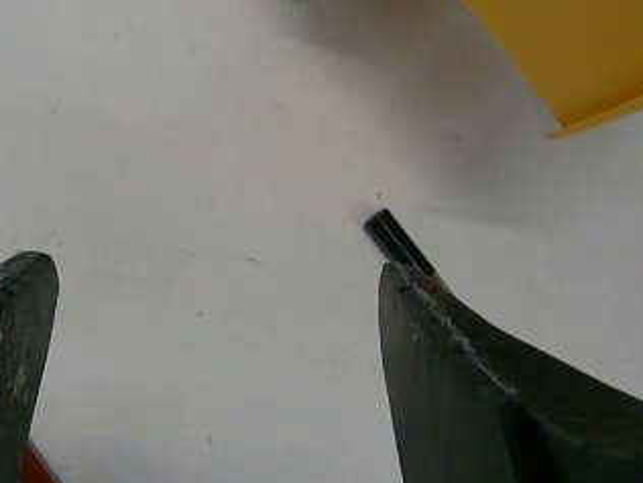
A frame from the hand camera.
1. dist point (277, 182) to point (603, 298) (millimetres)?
203 mm.
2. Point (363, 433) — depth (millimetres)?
357 mm.
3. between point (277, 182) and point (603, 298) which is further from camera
Point (603, 298).
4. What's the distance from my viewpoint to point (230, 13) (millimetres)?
367 mm.
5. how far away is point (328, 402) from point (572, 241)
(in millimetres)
180 mm.
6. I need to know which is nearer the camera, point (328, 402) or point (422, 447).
Point (422, 447).
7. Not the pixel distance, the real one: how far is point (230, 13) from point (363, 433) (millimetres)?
199 mm.
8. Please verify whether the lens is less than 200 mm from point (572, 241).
No.
